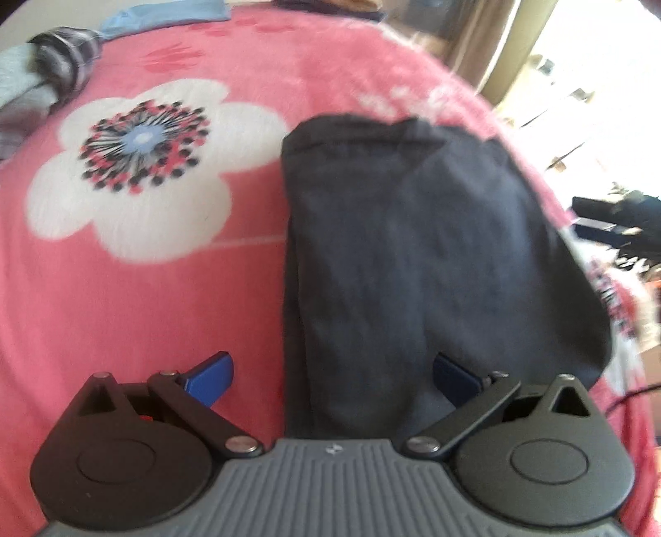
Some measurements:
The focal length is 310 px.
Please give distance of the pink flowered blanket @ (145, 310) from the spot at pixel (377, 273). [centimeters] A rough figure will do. 13 centimeters
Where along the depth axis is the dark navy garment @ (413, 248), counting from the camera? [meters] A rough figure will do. 0.18 meters
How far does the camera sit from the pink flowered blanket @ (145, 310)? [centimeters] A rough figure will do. 16 centimeters
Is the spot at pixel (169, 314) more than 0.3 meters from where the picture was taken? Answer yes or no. no
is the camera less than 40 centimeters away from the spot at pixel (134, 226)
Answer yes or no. yes
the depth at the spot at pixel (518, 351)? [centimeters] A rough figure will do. 18 centimeters
